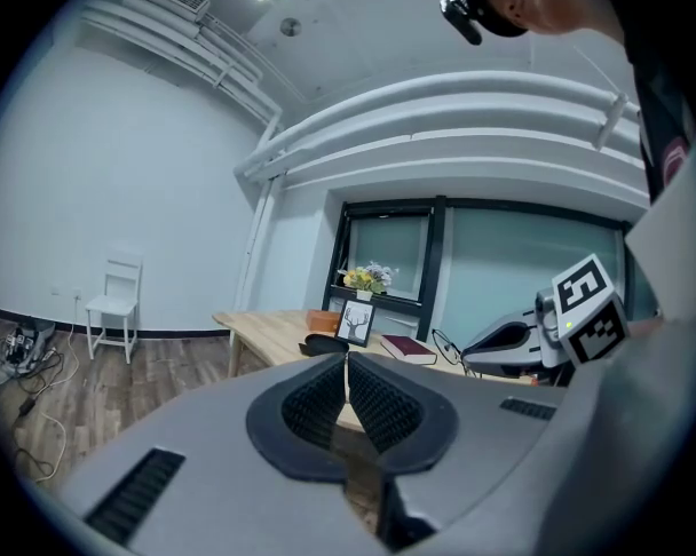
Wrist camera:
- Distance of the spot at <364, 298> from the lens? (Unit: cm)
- Approx. 82.6 centimeters
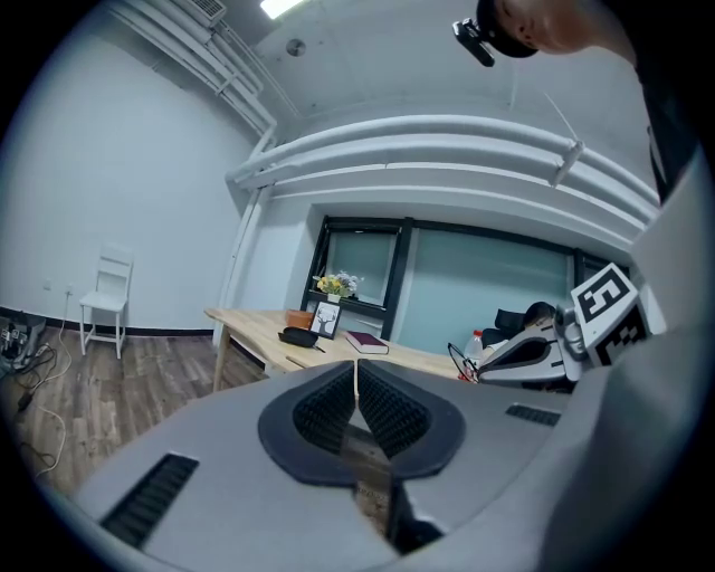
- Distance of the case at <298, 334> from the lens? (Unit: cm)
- Approx. 76.2 centimeters
